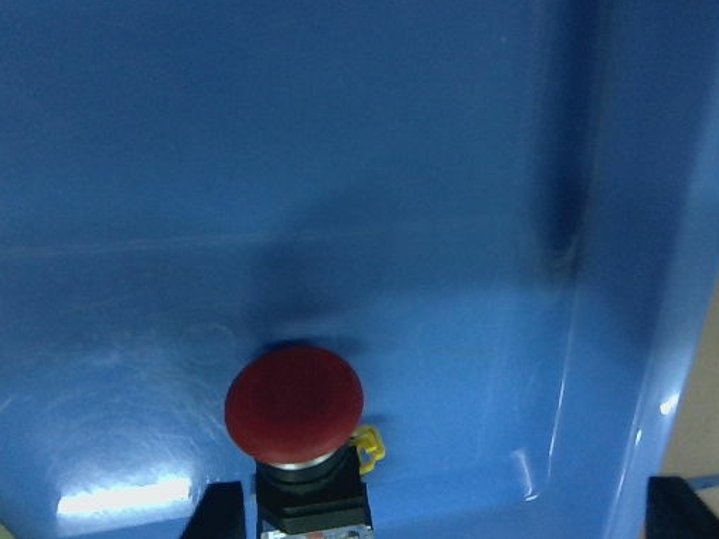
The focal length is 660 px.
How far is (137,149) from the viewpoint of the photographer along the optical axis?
0.520 feet

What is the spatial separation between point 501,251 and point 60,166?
0.389ft

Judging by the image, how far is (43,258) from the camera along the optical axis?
173mm

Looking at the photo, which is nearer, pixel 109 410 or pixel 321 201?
pixel 321 201

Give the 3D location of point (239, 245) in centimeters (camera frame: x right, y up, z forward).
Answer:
(-3.2, 0.7, 17.8)

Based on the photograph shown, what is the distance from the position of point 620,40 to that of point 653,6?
0.040 ft

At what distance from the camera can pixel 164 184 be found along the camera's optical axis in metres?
0.165

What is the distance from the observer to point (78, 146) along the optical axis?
0.157 meters

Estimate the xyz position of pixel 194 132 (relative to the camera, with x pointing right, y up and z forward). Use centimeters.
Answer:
(-3.9, 3.3, 15.8)

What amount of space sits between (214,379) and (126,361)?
1.04 inches

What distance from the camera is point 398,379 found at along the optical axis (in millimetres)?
217

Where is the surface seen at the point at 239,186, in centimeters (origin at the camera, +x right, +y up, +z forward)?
(-3.0, 2.1, 16.8)

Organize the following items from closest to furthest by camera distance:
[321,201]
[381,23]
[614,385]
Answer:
[381,23] < [321,201] < [614,385]

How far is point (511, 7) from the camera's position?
0.149 metres

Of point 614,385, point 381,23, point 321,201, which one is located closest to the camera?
point 381,23

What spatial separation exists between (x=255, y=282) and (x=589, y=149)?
0.098m

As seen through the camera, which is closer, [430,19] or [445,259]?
[430,19]

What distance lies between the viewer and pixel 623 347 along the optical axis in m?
0.189

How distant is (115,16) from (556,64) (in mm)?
102

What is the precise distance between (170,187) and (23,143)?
34mm

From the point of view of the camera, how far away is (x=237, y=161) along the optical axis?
16.4 centimetres

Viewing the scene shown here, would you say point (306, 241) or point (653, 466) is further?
point (653, 466)

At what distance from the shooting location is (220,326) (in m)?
0.194
